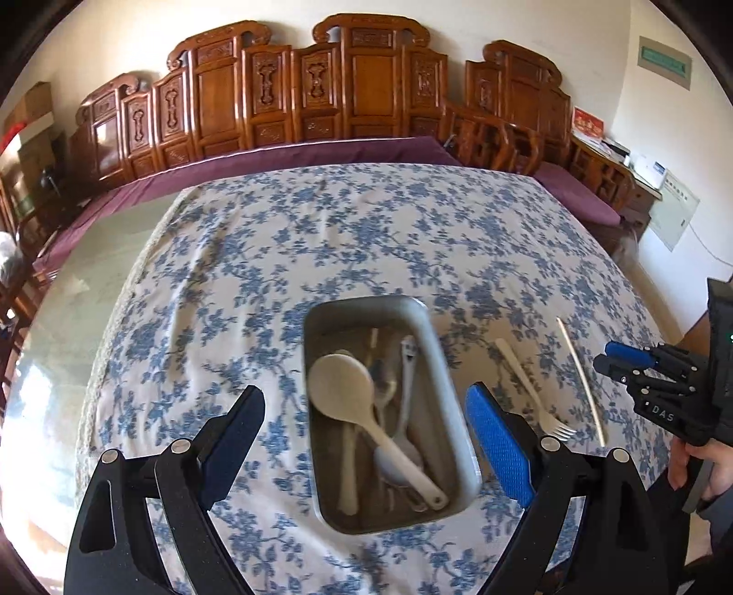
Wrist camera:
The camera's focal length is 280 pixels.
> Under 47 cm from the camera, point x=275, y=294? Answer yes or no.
yes
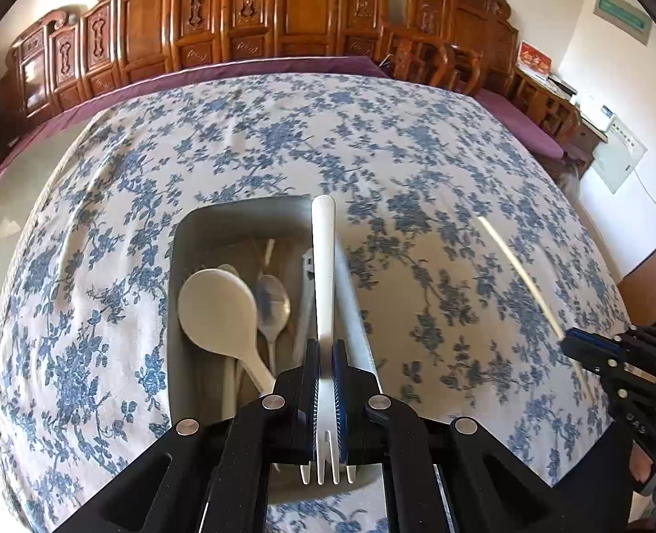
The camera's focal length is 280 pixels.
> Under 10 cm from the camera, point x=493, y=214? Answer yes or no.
no
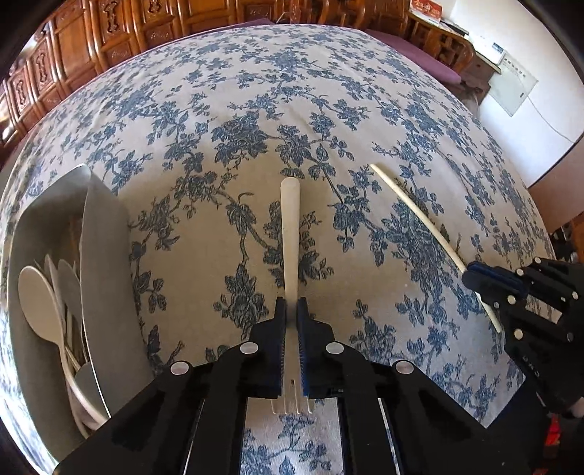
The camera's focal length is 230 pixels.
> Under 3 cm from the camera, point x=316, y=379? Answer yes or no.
no
